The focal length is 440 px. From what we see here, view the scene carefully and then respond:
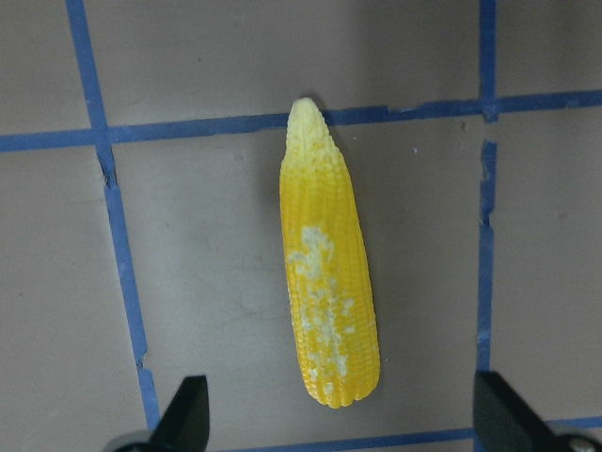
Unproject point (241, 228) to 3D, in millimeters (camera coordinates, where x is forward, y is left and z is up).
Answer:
(281, 40, 0)

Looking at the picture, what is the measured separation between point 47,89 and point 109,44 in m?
0.05

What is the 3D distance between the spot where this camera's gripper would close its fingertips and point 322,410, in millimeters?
177

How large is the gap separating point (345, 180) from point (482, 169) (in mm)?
95

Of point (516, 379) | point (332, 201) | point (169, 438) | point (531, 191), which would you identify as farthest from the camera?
point (516, 379)

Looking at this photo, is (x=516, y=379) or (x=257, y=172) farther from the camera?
(x=516, y=379)

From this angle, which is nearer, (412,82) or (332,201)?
(332,201)

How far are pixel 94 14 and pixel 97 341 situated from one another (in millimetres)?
206

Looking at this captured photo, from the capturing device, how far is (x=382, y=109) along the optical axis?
0.26 metres

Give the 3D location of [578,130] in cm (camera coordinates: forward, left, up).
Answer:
(27.3, -17.3, 6.1)

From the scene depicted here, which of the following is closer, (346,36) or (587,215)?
(346,36)

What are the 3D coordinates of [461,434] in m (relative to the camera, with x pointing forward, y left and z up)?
(0.329, -0.119, -0.156)

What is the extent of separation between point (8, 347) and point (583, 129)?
404mm

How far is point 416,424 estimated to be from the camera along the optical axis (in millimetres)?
326

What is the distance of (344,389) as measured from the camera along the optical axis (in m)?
0.26

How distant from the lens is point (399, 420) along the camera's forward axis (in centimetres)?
32.4

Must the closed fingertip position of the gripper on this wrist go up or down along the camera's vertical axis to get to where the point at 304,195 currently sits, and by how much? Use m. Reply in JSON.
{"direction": "up", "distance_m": 0.075}

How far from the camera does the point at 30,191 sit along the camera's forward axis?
269mm

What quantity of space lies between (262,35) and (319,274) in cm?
14.1

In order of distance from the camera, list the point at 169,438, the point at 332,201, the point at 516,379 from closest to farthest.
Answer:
the point at 169,438 → the point at 332,201 → the point at 516,379

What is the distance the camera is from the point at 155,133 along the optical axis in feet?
0.86

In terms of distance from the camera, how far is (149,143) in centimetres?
26.5

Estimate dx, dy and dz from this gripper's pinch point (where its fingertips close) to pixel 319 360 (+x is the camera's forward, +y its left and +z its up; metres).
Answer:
(0.098, 0.003, -0.021)

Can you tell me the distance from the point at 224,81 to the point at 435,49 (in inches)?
4.94

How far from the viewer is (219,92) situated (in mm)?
259

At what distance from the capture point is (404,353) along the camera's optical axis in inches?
12.19

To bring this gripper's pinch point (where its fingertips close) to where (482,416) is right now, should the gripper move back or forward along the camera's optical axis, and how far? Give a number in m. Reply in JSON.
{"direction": "back", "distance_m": 0.022}
